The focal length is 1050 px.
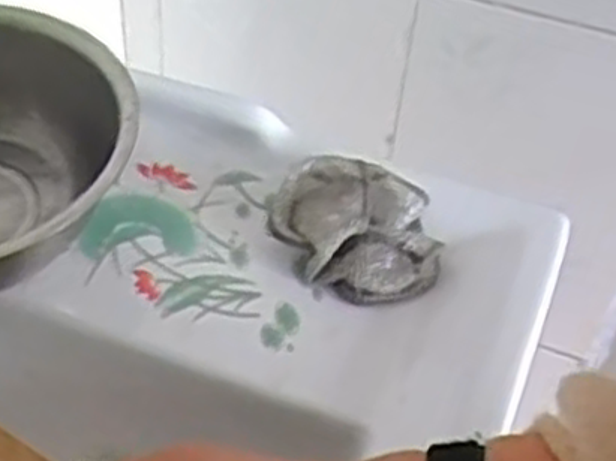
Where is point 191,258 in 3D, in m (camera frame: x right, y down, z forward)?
(-0.069, 0.016, 0.616)

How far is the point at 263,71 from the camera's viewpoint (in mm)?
1035

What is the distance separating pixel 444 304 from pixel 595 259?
21.87 inches

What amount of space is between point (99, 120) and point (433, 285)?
229 millimetres

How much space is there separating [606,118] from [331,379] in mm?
513

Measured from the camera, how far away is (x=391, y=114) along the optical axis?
3.385 ft

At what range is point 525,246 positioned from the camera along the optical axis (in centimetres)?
63.8

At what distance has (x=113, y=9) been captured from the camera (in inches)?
40.99

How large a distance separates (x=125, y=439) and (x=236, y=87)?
21.24 inches

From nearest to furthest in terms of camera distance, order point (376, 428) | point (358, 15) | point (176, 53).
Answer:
point (376, 428) → point (358, 15) → point (176, 53)

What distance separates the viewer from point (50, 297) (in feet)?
1.961

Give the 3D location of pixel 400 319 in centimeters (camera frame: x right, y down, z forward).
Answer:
(5.4, 5.2, 61.7)

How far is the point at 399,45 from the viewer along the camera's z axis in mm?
962

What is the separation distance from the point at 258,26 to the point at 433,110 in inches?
7.21

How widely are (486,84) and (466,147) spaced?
0.289 ft

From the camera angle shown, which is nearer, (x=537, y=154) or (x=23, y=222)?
(x=23, y=222)

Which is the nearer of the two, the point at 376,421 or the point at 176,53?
the point at 376,421

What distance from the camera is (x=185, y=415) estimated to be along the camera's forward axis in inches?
22.81

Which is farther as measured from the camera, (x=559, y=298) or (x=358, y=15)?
(x=559, y=298)

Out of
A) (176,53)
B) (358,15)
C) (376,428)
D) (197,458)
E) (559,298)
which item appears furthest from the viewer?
(559,298)

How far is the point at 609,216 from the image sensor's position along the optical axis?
109.4 cm

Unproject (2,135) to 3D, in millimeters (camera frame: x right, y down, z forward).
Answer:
(-193, -60, 654)

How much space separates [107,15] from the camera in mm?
1045
